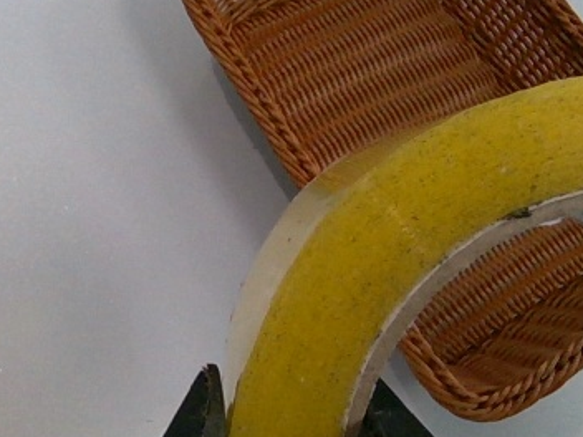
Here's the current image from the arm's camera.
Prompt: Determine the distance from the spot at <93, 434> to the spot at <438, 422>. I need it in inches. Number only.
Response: 8.0

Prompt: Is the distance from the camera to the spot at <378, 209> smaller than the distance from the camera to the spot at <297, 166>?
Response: yep

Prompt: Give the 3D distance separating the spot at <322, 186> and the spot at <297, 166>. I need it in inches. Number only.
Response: 11.1

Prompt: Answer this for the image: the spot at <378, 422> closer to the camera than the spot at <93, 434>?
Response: yep

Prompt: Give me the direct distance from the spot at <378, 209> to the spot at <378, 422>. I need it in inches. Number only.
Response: 1.1

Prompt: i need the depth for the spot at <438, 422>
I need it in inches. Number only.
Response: 15.7

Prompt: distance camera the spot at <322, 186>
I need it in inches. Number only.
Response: 4.3

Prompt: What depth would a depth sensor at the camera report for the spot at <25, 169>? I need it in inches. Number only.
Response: 16.0

